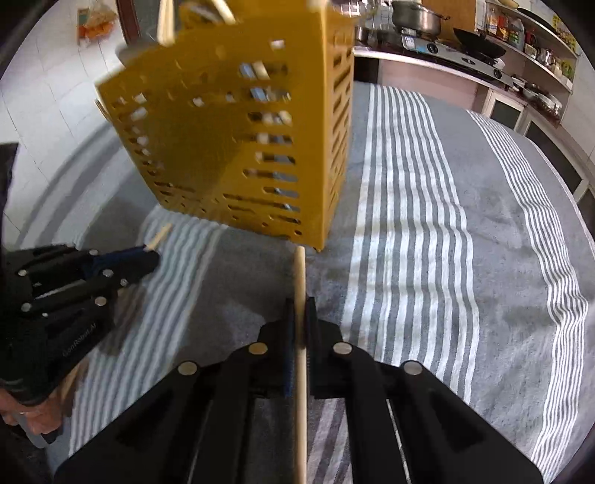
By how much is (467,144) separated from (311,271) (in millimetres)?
256

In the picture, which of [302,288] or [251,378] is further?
[302,288]

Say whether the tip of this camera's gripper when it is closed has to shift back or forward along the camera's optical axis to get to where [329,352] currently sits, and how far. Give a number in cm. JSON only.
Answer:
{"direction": "back", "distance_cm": 5.0}

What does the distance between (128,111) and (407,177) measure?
21.2cm

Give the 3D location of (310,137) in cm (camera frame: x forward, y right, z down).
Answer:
(8.2, 0.5, -4.2)

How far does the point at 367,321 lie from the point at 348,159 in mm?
139

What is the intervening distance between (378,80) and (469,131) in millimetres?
697

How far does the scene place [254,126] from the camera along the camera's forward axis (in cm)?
8.5

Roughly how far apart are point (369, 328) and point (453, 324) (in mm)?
54

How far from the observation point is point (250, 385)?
2.43 inches

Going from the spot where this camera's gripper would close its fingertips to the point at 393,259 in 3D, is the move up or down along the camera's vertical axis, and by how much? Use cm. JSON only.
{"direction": "up", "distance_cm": 2.7}

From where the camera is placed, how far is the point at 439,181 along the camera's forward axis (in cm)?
17.0

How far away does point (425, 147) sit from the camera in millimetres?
199

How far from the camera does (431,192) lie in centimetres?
16.3

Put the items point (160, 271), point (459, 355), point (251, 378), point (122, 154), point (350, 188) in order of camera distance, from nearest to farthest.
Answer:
point (251, 378) < point (459, 355) < point (160, 271) < point (350, 188) < point (122, 154)

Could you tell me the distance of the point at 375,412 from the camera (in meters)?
0.05

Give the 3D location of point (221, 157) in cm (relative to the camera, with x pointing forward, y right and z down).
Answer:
(10.6, -3.9, -4.4)

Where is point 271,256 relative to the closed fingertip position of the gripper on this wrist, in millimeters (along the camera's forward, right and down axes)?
(14, -18, -29)

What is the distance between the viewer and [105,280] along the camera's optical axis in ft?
0.31

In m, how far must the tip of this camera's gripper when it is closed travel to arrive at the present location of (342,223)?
0.06

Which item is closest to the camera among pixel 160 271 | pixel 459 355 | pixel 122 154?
pixel 459 355

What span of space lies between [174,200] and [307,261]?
113mm

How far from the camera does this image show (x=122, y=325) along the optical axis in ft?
0.39

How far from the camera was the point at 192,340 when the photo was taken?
114 mm

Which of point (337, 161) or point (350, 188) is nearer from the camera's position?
point (337, 161)

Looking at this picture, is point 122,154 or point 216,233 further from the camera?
point 122,154

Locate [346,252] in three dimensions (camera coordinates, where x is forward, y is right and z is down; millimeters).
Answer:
(141, 30, 5)
